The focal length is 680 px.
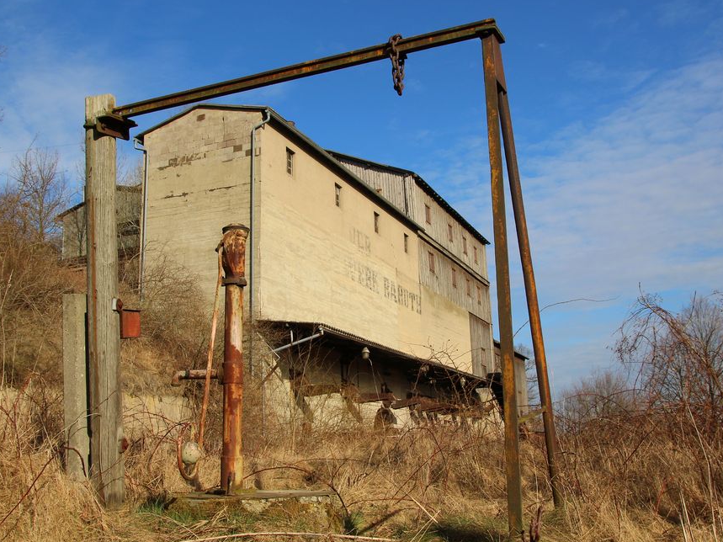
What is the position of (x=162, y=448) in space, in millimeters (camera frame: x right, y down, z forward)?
(-2215, 1976, 7473)

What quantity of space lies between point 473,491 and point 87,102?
5.76m

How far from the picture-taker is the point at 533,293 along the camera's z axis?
18.8 ft

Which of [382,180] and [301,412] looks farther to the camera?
[382,180]

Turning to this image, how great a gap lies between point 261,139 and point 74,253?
7659 mm

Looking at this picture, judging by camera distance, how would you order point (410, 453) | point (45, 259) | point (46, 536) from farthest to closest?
1. point (45, 259)
2. point (410, 453)
3. point (46, 536)

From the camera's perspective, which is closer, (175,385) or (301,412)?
(175,385)

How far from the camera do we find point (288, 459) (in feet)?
27.9

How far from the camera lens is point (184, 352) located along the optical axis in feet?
46.7

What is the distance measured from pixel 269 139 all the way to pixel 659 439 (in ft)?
45.6

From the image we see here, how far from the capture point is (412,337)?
26.4 meters

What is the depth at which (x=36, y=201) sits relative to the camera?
22400 mm

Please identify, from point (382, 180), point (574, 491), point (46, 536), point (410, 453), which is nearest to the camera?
point (46, 536)

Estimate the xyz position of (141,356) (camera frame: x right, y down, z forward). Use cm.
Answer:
(-448, 174, 1367)

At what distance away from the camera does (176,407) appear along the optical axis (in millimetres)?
13259

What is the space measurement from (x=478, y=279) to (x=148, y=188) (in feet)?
68.8

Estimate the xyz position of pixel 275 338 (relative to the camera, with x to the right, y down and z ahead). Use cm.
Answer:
(-206, 162, 1612)

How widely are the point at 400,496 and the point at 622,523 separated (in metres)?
2.11

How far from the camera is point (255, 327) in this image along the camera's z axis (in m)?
15.8

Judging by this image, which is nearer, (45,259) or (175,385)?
(175,385)

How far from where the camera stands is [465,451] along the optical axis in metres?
7.76

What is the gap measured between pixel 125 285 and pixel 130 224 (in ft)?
12.8

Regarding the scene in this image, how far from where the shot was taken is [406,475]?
731 cm
